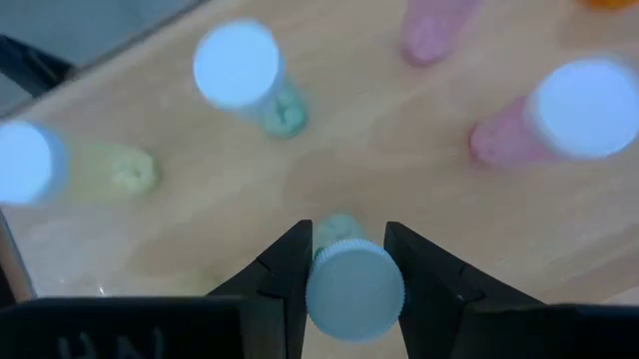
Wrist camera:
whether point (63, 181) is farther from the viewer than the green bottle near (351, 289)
yes

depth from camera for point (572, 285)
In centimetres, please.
roughly 14.1 centimetres

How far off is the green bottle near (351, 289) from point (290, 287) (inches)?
roughly 0.9 inches

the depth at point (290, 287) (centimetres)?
roughly 6.7 centimetres

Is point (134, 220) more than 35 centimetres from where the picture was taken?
no

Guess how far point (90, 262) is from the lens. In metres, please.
roughly 0.168 metres

